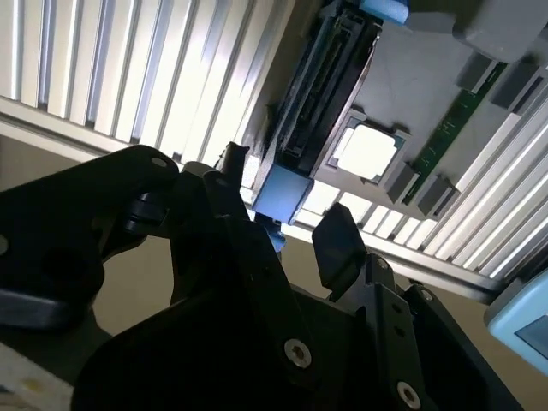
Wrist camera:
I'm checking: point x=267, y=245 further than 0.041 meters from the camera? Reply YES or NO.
YES
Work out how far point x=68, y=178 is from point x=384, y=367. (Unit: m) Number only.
0.082
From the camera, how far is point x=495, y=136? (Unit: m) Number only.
0.309
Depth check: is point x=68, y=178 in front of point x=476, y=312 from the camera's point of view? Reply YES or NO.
YES
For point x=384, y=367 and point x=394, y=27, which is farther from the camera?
point x=394, y=27
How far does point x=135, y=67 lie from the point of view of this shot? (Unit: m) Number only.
0.276
